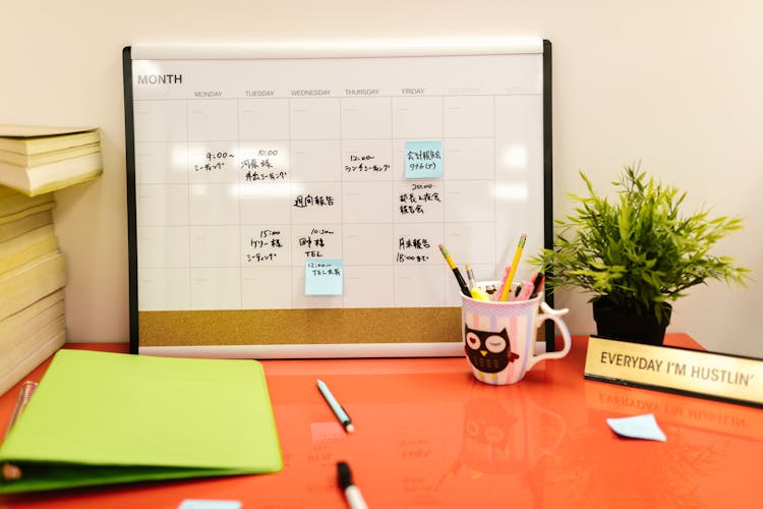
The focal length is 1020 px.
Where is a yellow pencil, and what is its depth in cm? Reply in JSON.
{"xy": [513, 267], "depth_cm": 125.5}
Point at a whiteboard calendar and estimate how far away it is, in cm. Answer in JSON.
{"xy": [330, 175], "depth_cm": 134.4}
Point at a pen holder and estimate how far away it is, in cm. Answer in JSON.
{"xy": [507, 337], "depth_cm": 120.6}
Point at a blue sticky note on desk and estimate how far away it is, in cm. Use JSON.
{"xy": [638, 428], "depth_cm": 111.0}
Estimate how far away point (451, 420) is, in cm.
114.1
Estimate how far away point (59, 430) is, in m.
1.010
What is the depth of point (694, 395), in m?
1.180
